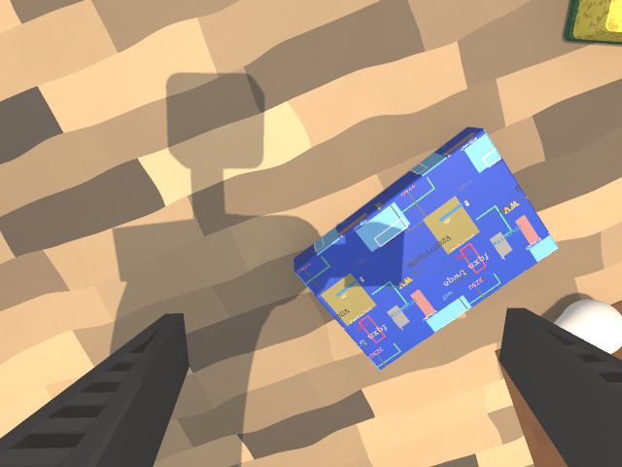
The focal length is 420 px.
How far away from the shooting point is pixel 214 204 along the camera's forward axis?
9.31 inches

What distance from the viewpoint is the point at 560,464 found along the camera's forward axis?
0.303 meters

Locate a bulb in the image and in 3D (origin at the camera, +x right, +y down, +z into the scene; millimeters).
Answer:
(594,323), at (159, 51, 238)

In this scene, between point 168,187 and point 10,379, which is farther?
point 10,379

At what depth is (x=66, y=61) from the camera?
21.2 centimetres

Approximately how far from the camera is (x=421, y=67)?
0.221 metres

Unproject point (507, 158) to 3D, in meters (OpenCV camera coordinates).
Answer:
(0.110, -0.042, 0.237)

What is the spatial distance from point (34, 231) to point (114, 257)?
0.146 feet

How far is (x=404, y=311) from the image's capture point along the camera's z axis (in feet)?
0.781

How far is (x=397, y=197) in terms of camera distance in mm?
218

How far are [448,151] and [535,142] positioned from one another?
5.7 cm

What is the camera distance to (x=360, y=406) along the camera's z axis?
0.922 feet

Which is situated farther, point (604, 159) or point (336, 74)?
point (604, 159)

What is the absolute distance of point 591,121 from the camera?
0.233 metres

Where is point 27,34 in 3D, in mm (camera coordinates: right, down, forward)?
(-139, -97, 207)

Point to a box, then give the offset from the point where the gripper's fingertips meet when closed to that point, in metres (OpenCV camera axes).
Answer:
[426, 248], offset (0.053, -0.018, 0.122)

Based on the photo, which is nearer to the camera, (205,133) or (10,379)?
(205,133)

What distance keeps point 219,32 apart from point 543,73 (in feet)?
0.559

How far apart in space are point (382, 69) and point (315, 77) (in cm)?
3.5
